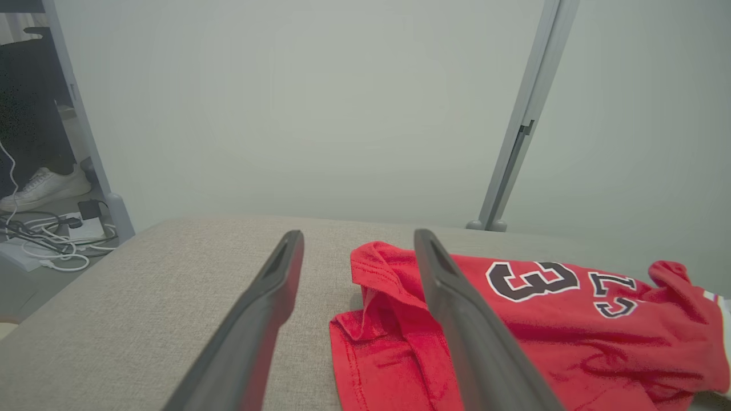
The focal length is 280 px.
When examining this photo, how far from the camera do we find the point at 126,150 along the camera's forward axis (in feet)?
2.199

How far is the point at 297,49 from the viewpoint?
0.564 m

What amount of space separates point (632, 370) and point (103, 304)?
0.452 metres

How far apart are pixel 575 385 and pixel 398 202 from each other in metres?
0.564

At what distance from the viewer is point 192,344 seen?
22.5 cm

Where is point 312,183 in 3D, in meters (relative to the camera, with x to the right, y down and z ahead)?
(-0.132, -0.090, 0.709)

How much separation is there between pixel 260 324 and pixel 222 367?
1.3 centimetres

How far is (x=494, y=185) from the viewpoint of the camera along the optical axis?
0.709m

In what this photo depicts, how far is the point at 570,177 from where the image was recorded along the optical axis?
69.8cm

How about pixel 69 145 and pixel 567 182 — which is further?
pixel 69 145

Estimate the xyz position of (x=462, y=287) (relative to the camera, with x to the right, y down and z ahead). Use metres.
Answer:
(0.027, 0.019, 0.077)

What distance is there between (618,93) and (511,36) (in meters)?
0.288

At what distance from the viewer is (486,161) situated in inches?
26.63

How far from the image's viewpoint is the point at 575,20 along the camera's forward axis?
1.757 ft

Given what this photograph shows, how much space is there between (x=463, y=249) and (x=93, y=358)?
0.395 m

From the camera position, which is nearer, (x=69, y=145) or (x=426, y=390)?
(x=426, y=390)

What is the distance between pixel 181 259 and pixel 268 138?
406 mm

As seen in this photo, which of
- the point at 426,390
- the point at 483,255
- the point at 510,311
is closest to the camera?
the point at 426,390

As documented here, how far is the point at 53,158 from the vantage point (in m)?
1.162

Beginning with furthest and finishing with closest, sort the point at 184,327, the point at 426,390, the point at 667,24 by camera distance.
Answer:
1. the point at 667,24
2. the point at 184,327
3. the point at 426,390

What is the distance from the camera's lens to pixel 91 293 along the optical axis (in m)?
0.273

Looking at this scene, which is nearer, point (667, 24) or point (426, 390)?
point (426, 390)

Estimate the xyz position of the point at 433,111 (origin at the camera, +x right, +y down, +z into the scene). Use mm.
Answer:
(152, -240, 622)
